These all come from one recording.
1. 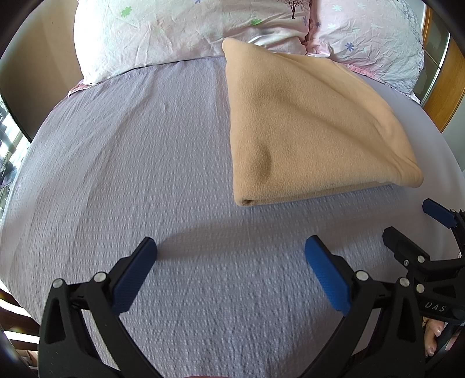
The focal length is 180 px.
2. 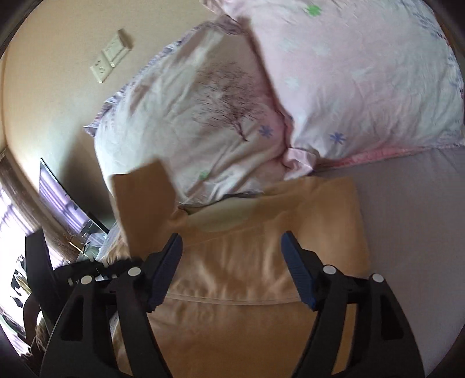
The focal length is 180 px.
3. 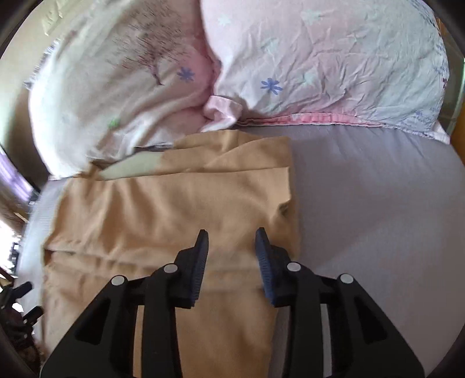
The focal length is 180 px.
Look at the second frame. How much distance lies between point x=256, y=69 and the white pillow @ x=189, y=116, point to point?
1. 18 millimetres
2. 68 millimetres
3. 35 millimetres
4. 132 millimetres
4. 132 millimetres
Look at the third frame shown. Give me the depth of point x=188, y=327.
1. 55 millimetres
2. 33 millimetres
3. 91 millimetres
3. 91 millimetres
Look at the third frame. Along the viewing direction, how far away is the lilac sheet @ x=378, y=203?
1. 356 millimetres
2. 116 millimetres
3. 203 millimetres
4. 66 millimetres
2. 116 millimetres
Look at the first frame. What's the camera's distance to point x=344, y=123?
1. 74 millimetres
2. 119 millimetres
2. 119 millimetres
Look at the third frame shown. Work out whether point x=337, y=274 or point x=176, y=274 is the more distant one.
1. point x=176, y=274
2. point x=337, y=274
2. point x=337, y=274
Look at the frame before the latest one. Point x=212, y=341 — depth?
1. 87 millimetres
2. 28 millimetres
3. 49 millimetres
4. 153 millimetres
4. 153 millimetres
